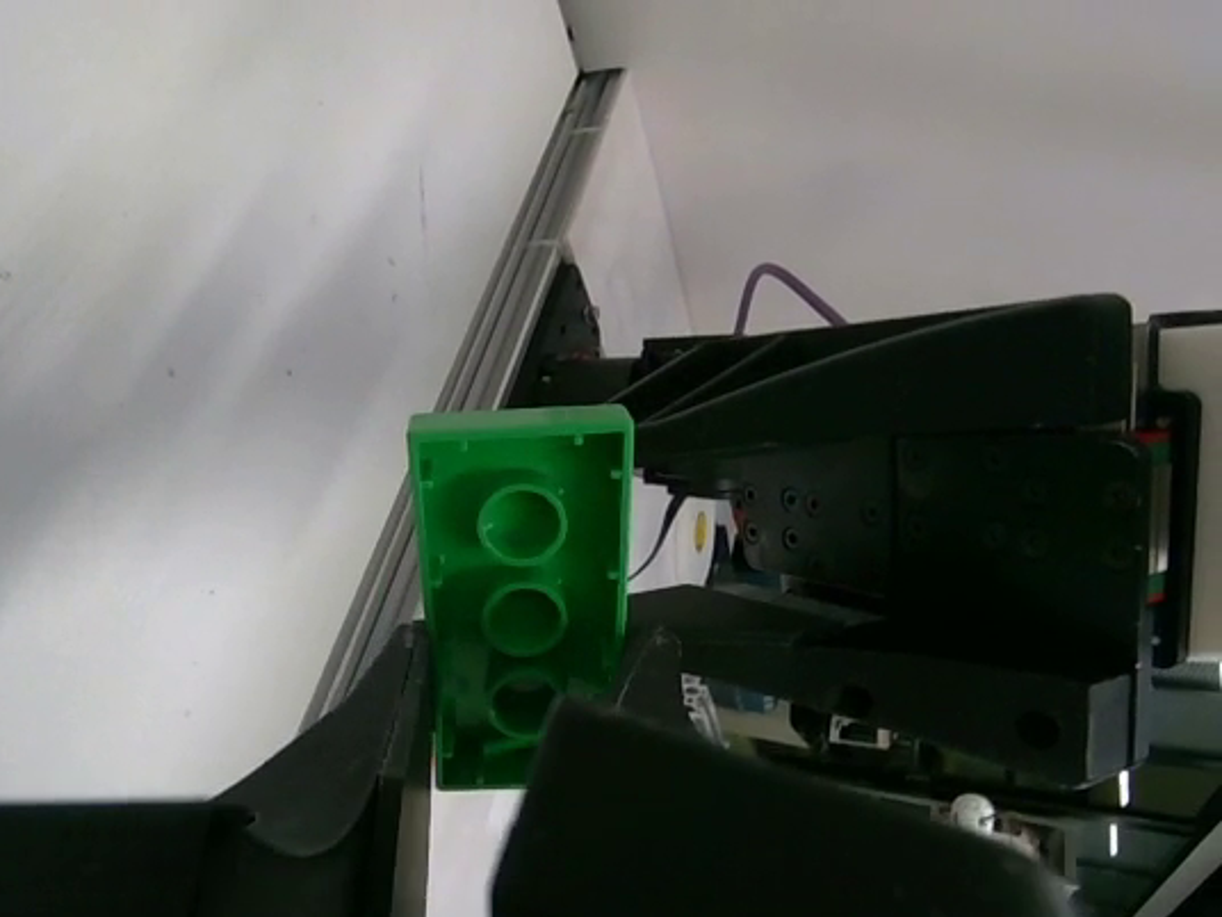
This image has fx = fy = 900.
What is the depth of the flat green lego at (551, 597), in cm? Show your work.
Physical span ≈ 3.1 cm
Edges: (422, 601), (624, 595)
Span in the image = √((624 − 422)² + (601 − 595)²) = 202 px
Depth = focal length × physical span ÷ span in the image = 900 × 3.1 ÷ 202 = 13.8 cm
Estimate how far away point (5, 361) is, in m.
0.24
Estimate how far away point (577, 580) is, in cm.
13.4
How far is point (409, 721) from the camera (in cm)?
10.5
